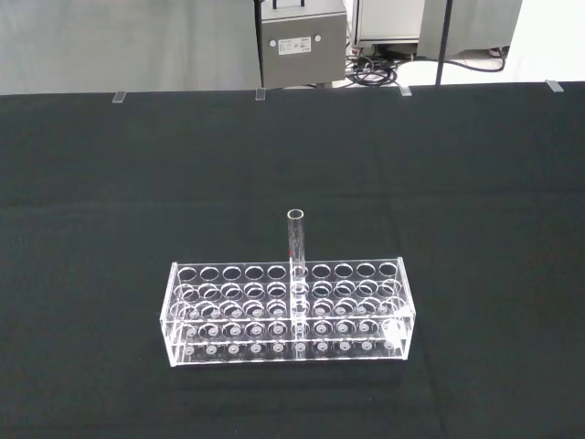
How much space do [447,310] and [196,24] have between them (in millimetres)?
1301

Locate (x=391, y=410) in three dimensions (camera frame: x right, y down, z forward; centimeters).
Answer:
(9.4, 18.6, 55.0)

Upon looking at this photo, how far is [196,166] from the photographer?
2.862 feet

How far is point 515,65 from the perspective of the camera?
5.769ft

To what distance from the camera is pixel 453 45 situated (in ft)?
7.923

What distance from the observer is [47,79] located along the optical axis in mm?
1439

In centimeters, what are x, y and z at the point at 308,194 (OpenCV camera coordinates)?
(1.9, -3.8, 81.8)

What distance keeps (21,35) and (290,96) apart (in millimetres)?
745

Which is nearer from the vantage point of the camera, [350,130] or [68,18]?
[350,130]

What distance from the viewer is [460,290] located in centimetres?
67.2

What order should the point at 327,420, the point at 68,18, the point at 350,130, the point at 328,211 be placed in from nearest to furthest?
the point at 327,420 < the point at 328,211 < the point at 350,130 < the point at 68,18

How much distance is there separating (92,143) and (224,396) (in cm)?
54.0

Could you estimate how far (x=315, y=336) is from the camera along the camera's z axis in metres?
0.583

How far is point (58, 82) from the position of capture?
145.8 cm

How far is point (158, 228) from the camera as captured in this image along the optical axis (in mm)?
760

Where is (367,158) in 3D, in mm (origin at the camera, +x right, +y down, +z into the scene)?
(116, -99, 889)

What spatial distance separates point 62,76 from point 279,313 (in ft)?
3.780

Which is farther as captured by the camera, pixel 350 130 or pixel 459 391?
pixel 350 130

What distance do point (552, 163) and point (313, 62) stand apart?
4.677ft

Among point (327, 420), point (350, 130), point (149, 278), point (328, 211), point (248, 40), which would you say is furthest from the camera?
point (248, 40)

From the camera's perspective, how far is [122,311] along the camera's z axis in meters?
0.649

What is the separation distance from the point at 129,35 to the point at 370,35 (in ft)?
4.920

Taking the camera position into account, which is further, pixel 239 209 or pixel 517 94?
pixel 517 94
